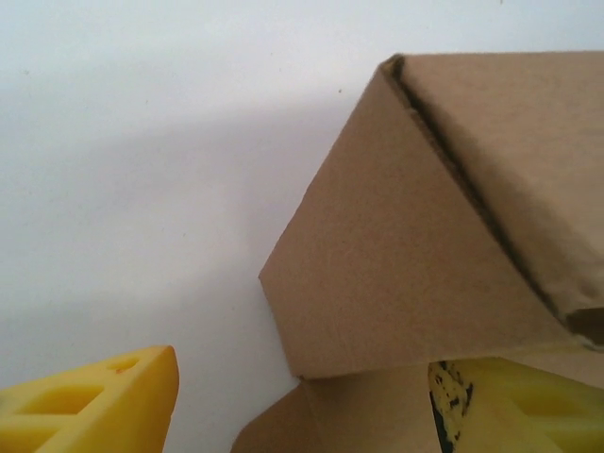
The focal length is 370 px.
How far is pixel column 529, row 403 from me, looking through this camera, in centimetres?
6.6

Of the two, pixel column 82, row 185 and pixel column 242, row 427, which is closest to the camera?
pixel column 242, row 427

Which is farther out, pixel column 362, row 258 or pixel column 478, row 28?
pixel column 478, row 28

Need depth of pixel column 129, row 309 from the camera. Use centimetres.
12.9

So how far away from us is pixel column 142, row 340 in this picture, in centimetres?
12.6

